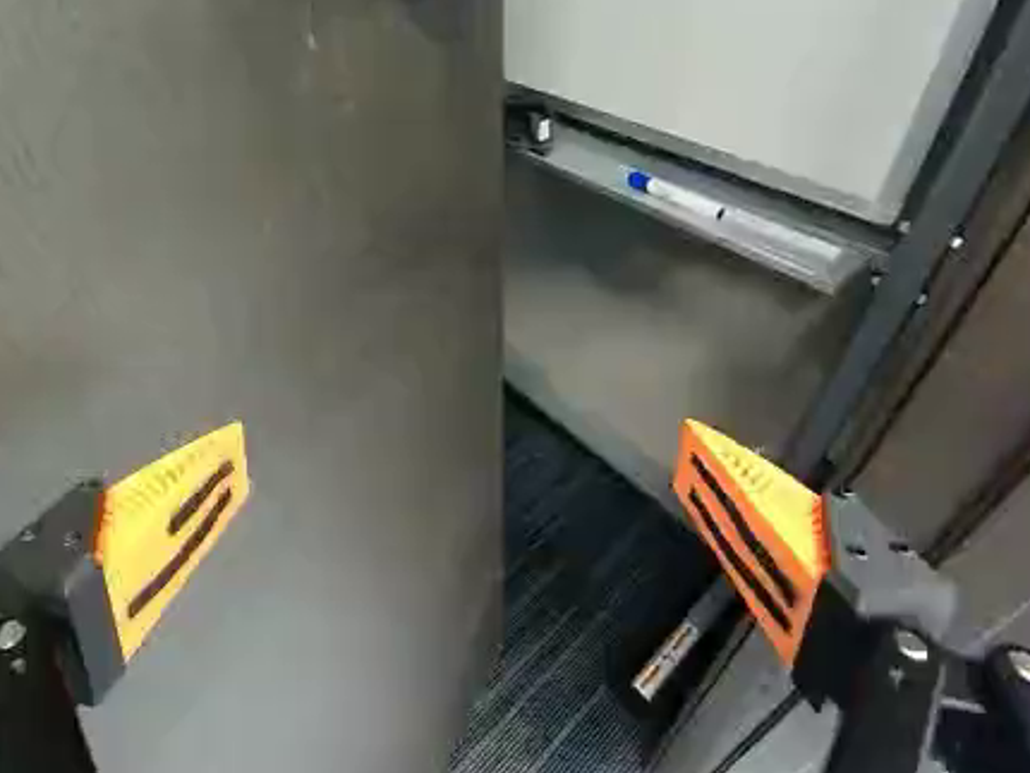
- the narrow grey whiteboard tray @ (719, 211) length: 39.2cm
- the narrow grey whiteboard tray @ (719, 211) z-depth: 61.5cm
